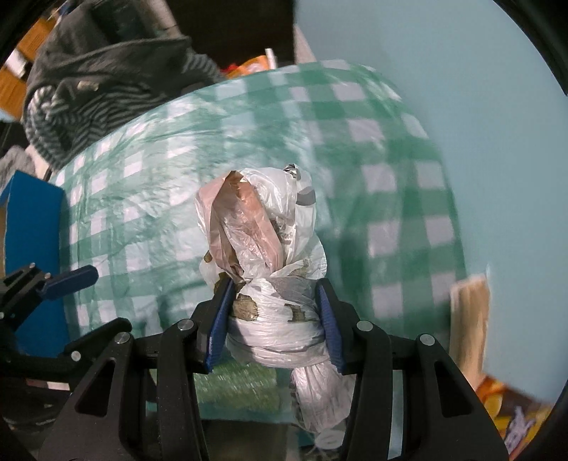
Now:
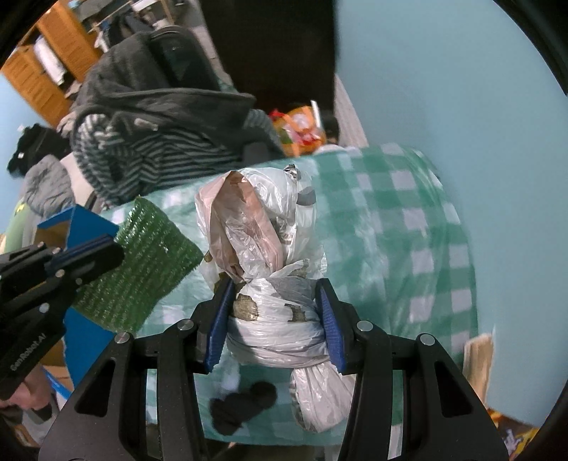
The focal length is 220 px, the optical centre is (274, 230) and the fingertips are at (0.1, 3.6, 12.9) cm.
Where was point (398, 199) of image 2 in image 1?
[342, 109]
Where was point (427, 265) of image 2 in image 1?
[386, 182]
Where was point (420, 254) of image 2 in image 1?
[376, 170]
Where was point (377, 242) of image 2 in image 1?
[315, 155]
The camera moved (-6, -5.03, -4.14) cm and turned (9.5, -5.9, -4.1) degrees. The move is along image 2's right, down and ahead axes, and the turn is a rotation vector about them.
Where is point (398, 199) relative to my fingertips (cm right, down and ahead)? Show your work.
Same point in image 1: (342, 109)
Lens distortion: too large to triangulate
Depth ≈ 26.0 cm
Right of the camera ≈ 16.6 cm
Down from the camera ≈ -4.2 cm
Offset = (right, down, depth) − fingertips = (16.6, -4.2, 26.0) − (0.1, 3.6, 12.9) = (16.5, -7.8, 13.1) cm
Between the fingers? no
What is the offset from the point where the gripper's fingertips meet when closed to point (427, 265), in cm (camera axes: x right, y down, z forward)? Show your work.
Same point in image 1: (386, 182)
Lens distortion: too large to triangulate
Depth ≈ 22.4 cm
Right of the camera ≈ 19.0 cm
Down from the camera ≈ 4.4 cm
Offset = (right, down, depth) − fingertips = (19.0, 4.4, 22.4) − (0.1, 3.6, 12.9) = (18.9, 0.8, 9.5) cm
Between the fingers? no
